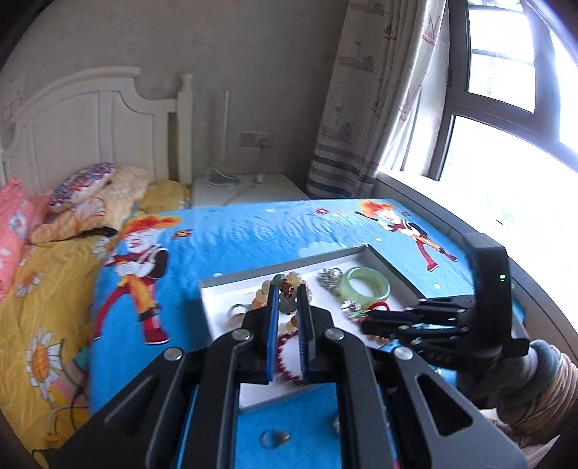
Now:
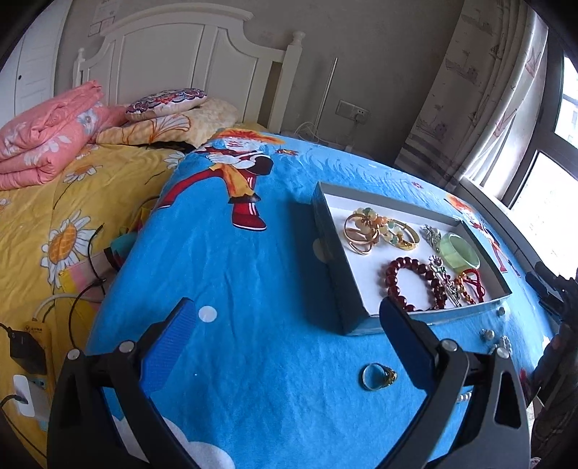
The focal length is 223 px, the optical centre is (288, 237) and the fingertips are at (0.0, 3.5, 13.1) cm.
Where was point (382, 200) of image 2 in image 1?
[266, 270]
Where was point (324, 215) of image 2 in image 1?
[205, 319]
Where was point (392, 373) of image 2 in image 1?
[286, 435]
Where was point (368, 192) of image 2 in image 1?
[251, 267]
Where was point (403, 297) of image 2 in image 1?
[288, 371]
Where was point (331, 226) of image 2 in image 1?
[208, 332]
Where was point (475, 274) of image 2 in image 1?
[382, 305]
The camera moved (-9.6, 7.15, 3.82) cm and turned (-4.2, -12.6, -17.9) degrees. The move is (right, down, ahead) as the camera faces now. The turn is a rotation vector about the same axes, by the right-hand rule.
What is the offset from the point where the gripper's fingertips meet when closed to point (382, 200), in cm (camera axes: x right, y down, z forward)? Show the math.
Same point in image 1: (266, 270)
Lens distortion: too large to triangulate
Depth ≈ 27.4 cm
Right of the camera ≈ 12.5 cm
Down from the camera ≈ -4.9 cm
From the fingertips = (right, down, depth) - fingertips = (12.5, -4.9, 27.4) - (0.0, 3.5, 13.1) = (12.5, -8.4, 14.3) cm
Would the fingertips close on that exact spot? no
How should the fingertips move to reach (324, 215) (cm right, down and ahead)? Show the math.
Same point in image 1: (205, 319)
Lens distortion: too large to triangulate
Depth ≈ 21.3 cm
Right of the camera = (x - centre x) × depth / focal length = (324 - 288) × 21.3 / 223 = 3.4 cm
Down from the camera = (y - centre y) × depth / focal length = (215 - 237) × 21.3 / 223 = -2.1 cm
From the fingertips = (right, down, depth) - fingertips = (3.4, -2.1, 21.3) - (0.0, 3.5, 13.1) = (3.4, -5.6, 8.2) cm
Would the fingertips close on that exact spot? no
